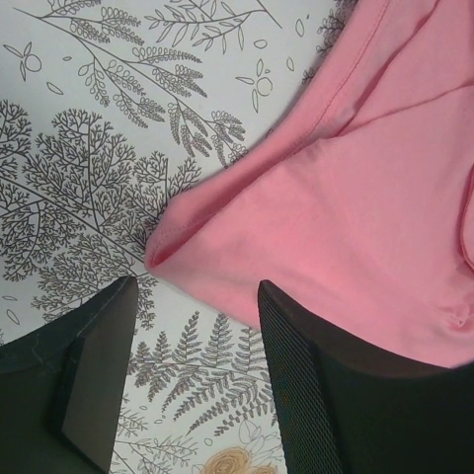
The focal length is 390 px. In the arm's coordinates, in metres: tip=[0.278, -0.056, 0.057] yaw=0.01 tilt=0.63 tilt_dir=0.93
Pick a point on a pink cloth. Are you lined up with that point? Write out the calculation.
Pink cloth: pixel (377, 204)
Going straight down, the gripper lands at: (162, 250)
Error right in the image ≈ 0.125 m
Error up in the image ≈ 0.011 m
Image right, in the arm's axes = (cos(yaw), sin(yaw)) = (cos(0.01), sin(0.01)) = (1.000, 0.010)
Image up, in the arm's axes = (-sin(yaw), cos(yaw)) = (-0.010, 1.000)
Move = error right × image right + error up × image up = 0.125 × (1.000, 0.010) + 0.011 × (-0.010, 1.000) = (0.125, 0.012) m
Goal = tip + move = (0.278, -0.056) + (0.125, 0.012) = (0.403, -0.044) m
Distance to move = √(0.125² + 0.012²) = 0.126 m
Lined up (within 0.02 m)? 0.126 ≥ 0.02, so no
